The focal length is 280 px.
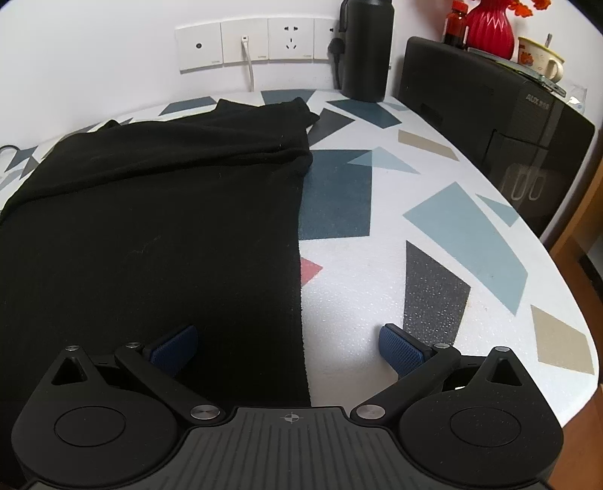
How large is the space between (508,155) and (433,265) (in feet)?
0.858

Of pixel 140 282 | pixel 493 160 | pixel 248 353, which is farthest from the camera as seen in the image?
pixel 493 160

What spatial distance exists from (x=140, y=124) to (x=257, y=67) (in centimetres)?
26.4

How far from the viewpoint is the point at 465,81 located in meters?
0.291

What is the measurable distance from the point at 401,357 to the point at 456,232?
15.7 centimetres

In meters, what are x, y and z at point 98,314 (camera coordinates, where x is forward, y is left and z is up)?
(0.156, 0.127, -0.035)

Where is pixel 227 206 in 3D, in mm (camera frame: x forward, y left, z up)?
(221, 49, 45)

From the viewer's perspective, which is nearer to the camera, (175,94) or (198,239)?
(198,239)

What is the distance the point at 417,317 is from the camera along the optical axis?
15.9cm

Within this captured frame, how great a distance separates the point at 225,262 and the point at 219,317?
40mm

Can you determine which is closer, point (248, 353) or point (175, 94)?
point (248, 353)

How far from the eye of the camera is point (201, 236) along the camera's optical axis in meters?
0.199

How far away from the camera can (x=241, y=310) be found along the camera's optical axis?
0.525 ft

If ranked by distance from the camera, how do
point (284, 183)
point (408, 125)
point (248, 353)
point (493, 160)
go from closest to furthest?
point (248, 353), point (284, 183), point (493, 160), point (408, 125)

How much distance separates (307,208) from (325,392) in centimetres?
14.4

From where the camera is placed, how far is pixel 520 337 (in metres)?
0.143

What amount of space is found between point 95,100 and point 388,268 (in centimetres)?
60.2

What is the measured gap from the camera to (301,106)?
0.306 metres

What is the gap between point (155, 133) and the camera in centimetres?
29.9

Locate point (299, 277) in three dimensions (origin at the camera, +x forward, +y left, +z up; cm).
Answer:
(17.6, -0.7, -0.9)

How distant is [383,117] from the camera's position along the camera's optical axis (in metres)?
0.382

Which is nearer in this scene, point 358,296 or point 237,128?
point 358,296

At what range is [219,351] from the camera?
14.3 cm
